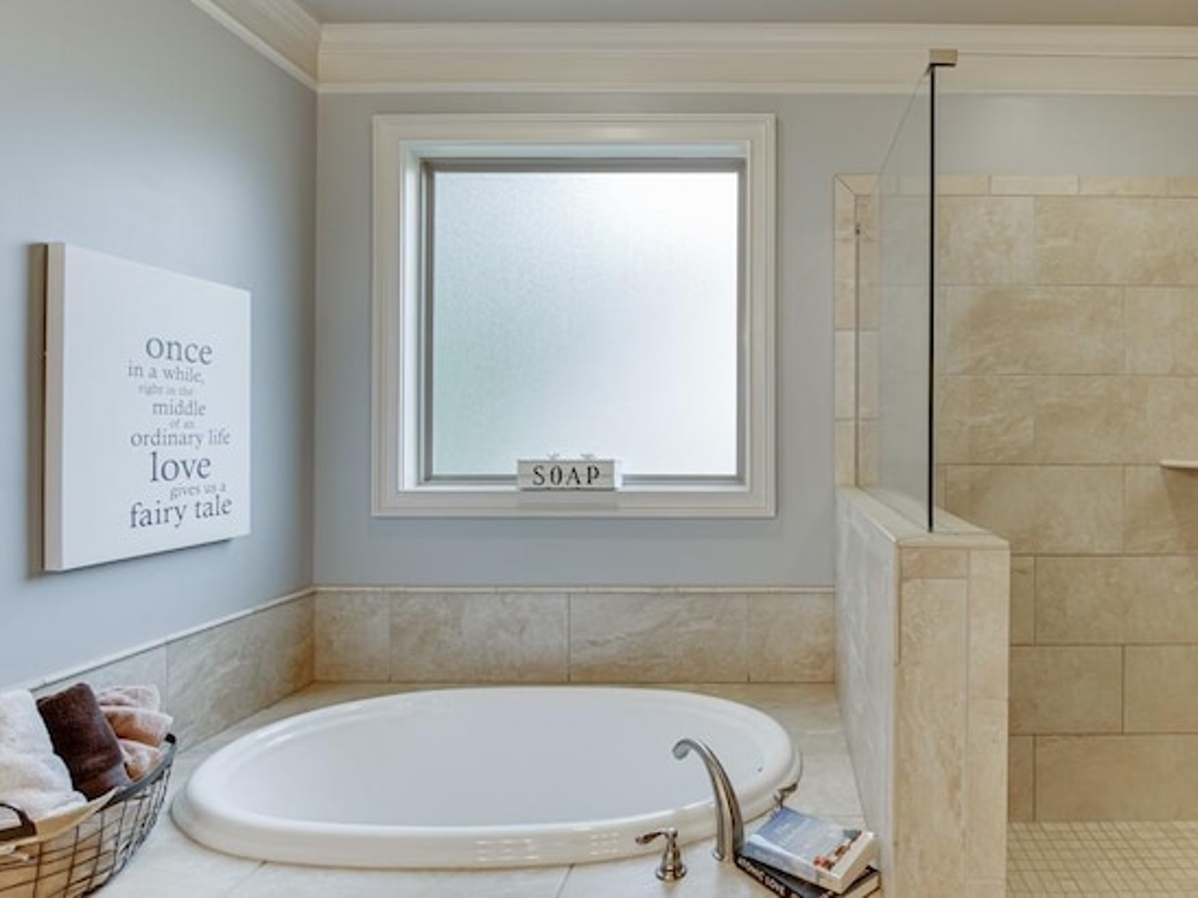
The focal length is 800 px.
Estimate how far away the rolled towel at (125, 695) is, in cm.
151.3
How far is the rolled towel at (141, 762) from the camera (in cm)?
140.0
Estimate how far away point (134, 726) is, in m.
1.452
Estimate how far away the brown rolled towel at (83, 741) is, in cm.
133.2
